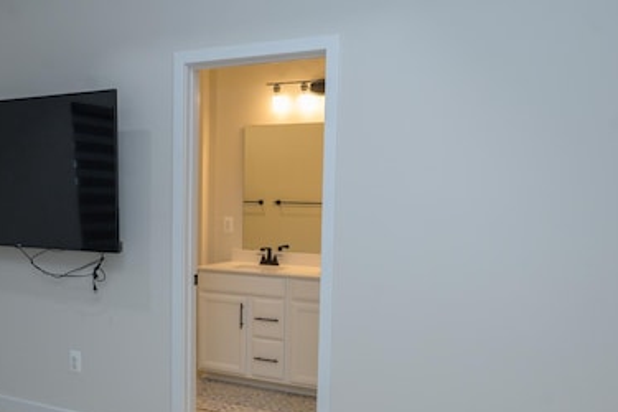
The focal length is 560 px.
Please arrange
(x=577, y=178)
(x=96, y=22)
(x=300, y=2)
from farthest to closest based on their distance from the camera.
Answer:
(x=96, y=22) > (x=300, y=2) > (x=577, y=178)

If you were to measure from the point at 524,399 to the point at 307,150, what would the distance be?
247 centimetres

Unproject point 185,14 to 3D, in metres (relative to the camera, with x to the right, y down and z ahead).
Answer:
(-0.60, -0.92, 2.75)

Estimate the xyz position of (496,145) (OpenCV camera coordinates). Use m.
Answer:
(0.71, -0.22, 2.21)

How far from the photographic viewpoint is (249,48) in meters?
2.60

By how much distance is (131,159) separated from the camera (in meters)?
2.87

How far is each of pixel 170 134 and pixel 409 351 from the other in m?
1.53

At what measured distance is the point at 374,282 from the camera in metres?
2.38

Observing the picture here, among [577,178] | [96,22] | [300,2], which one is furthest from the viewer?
[96,22]

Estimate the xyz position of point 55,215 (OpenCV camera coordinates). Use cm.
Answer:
(-131, 5, 283)

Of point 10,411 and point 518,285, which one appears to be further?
point 10,411

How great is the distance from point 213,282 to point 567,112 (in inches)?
102

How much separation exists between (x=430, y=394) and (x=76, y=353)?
194 centimetres

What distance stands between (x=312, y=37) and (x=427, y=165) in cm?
76

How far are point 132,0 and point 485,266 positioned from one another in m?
2.13

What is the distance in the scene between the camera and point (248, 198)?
4390 millimetres

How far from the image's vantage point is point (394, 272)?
92.5 inches

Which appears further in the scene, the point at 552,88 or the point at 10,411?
the point at 10,411

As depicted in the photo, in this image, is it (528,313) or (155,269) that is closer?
(528,313)

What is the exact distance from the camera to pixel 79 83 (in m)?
3.02

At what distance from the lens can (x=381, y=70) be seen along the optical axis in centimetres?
238

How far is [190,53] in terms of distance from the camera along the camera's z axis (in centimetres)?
272

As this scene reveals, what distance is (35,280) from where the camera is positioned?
3.15m
